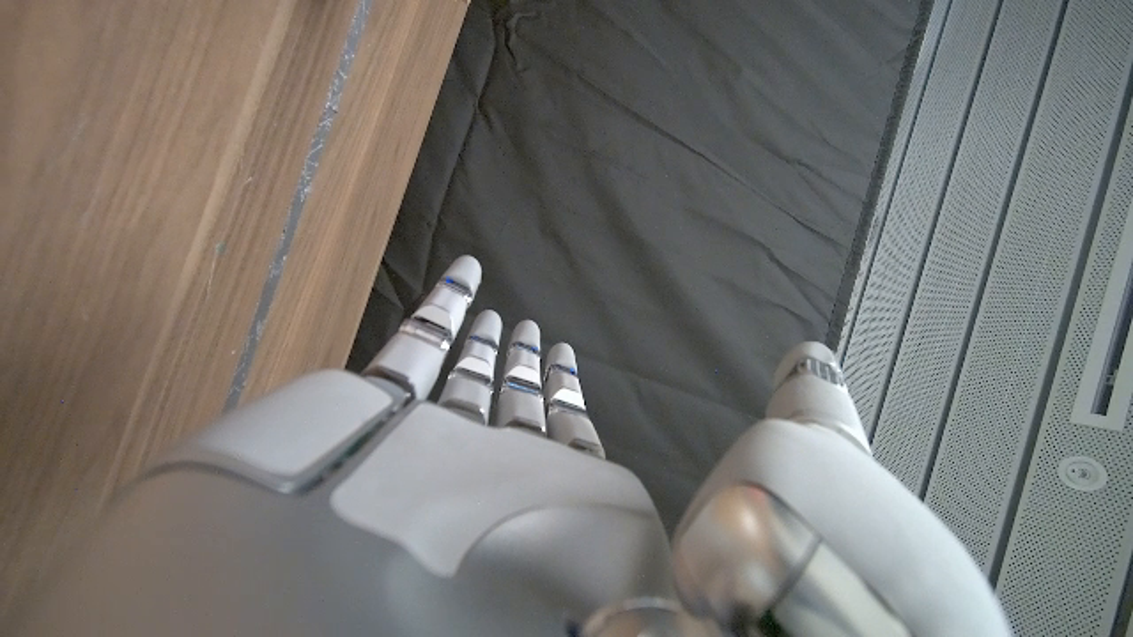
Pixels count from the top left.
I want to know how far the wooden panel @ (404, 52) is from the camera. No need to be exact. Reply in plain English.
It's roughly 40 cm from the lens.

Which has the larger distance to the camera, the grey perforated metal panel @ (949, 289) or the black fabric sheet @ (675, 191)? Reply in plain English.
the grey perforated metal panel

